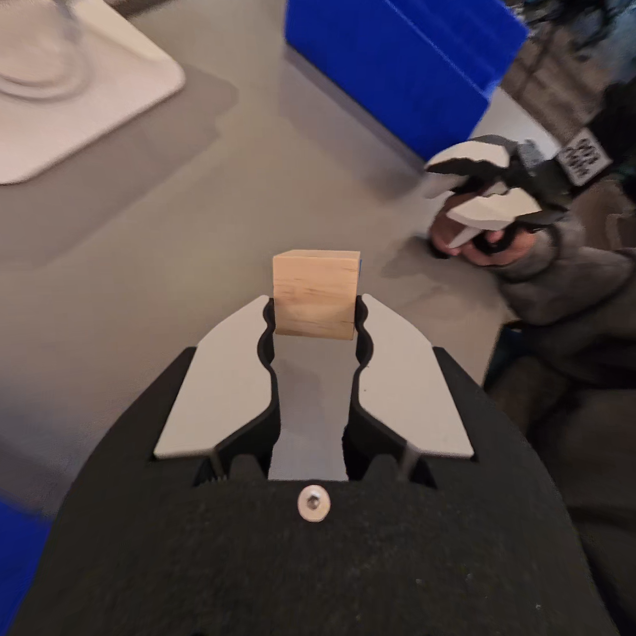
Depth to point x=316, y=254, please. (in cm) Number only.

12.5

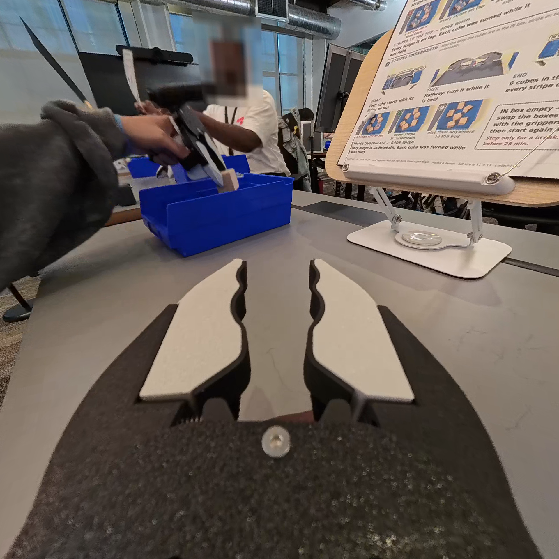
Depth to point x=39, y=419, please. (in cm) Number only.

18.9

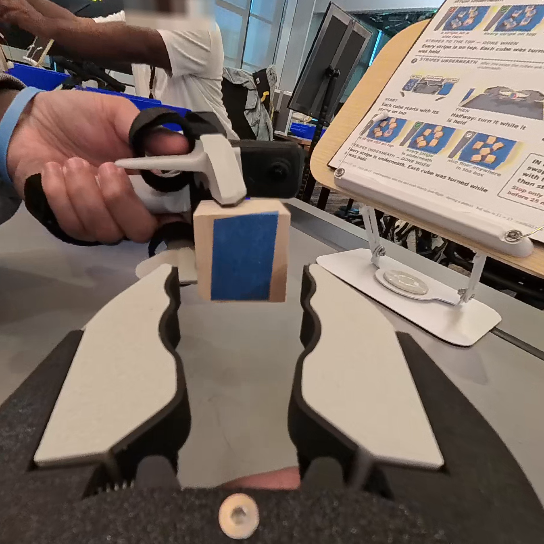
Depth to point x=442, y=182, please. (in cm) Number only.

36.2

